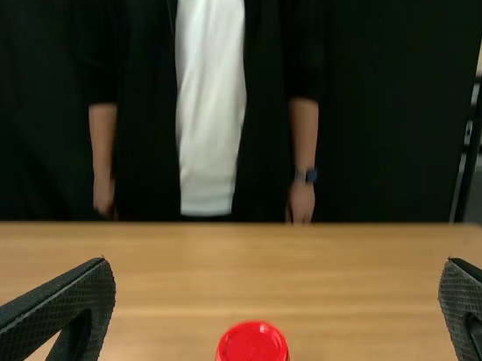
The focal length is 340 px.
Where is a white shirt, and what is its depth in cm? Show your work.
Position in the image: (211, 12)
Endpoints: (177, 78), (243, 76)
Size in the image = sqrt((243 - 177)^2 + (78 - 76)^2) = 66 px
True size ≈ 13.1 cm
Depth = focal length * true size / size in the image = 340 * 13.1 / 66 = 67.5 cm
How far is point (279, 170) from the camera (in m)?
0.761
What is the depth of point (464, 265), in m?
0.084
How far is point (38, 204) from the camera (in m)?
0.810
